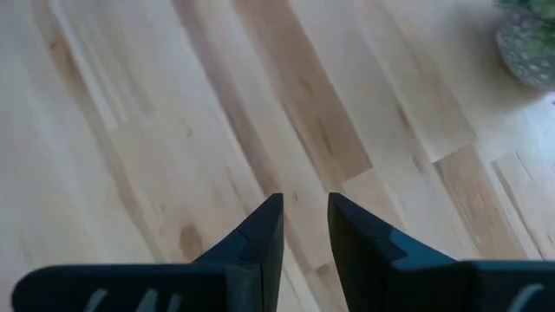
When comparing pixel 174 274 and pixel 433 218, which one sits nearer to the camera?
pixel 174 274

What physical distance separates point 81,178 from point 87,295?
0.218 meters

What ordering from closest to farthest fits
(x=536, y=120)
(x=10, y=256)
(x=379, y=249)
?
(x=379, y=249)
(x=10, y=256)
(x=536, y=120)

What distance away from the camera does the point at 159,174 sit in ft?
0.703

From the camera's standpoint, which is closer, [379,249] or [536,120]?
[379,249]

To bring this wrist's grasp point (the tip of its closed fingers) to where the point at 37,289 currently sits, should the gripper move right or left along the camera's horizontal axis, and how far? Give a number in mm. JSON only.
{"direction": "left", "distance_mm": 41}

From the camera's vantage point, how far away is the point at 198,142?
0.218 m

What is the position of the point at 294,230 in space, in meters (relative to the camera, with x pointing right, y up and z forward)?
(0.008, -0.056, 0.216)

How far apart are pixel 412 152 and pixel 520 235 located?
0.359ft

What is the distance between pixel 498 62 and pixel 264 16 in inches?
7.87

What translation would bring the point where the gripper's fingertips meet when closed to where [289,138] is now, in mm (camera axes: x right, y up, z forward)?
(-6, 33, 112)

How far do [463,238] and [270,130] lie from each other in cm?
17.6

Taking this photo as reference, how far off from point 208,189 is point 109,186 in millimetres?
75

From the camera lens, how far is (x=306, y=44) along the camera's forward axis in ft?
0.751

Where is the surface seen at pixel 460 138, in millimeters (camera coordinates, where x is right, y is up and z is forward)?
(144, 15, 228)

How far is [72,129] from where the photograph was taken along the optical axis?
0.214m

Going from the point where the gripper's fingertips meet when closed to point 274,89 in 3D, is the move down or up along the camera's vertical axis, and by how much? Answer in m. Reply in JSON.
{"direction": "up", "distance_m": 0.072}

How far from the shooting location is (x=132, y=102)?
21.8cm

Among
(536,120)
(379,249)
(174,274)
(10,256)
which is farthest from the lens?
(536,120)

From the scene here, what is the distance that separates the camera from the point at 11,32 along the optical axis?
8.60 inches

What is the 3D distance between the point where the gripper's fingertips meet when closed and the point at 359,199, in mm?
122

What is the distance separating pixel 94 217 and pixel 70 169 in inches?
1.64

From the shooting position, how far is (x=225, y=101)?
0.222 meters

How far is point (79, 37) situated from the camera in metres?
0.221

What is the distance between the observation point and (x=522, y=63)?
20.3cm

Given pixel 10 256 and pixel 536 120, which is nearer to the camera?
pixel 10 256

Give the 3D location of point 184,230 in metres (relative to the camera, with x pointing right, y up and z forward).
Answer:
(-0.075, -0.055, 0.211)
